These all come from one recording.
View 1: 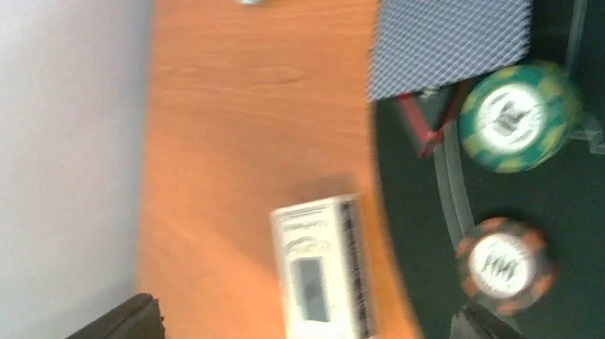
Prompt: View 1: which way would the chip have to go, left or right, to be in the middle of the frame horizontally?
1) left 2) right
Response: 1

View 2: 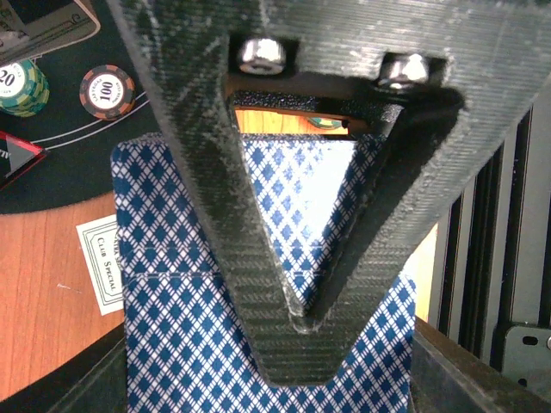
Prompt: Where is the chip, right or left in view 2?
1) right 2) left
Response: 2

